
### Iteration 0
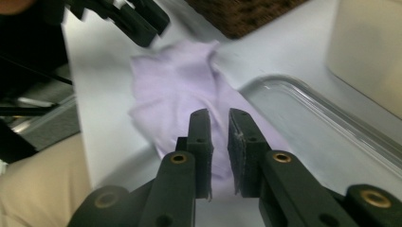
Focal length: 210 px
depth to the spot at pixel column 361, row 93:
155 millimetres

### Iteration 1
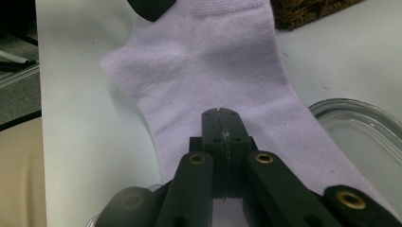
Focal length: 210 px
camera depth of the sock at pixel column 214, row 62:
106 millimetres
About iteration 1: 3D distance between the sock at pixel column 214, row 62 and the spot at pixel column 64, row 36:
158 millimetres
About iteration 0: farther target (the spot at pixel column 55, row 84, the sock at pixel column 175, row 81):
the spot at pixel column 55, row 84
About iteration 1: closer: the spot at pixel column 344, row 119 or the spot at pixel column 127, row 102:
the spot at pixel column 344, row 119
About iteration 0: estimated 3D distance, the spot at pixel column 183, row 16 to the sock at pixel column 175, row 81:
126 millimetres
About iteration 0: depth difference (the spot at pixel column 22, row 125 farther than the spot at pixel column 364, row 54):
1146 millimetres
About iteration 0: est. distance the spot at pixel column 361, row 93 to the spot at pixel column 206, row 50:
137 millimetres
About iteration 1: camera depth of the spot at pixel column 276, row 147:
97 millimetres
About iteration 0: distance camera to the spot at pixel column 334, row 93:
161 millimetres
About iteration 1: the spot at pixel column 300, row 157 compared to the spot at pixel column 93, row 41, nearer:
the spot at pixel column 300, row 157
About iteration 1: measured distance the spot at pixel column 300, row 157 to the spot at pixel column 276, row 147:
11 millimetres
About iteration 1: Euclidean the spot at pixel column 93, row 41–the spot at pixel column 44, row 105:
67 millimetres
